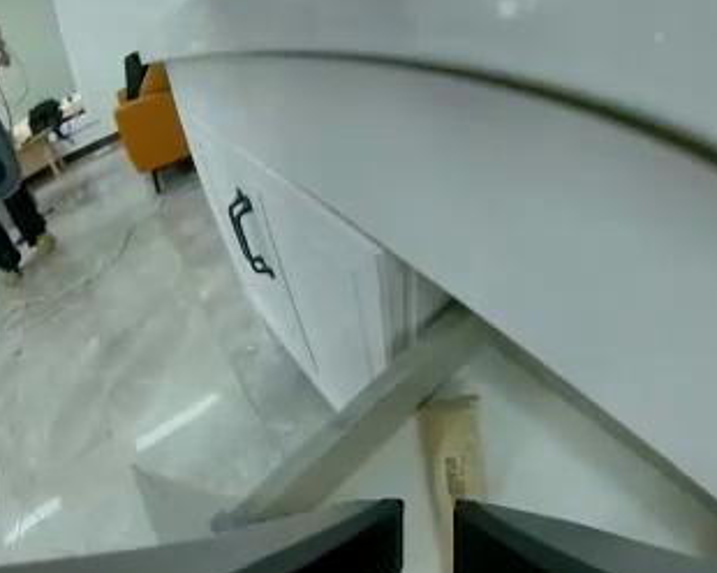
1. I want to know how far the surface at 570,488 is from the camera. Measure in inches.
6.6
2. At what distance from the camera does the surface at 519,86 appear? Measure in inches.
3.4
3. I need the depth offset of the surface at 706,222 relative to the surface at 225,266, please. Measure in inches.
-50.3
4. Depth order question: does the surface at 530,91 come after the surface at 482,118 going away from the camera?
no
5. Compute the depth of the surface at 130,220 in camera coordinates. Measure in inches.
72.8
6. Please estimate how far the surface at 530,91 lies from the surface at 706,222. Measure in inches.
2.3
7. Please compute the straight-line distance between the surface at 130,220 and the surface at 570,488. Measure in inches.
88.0
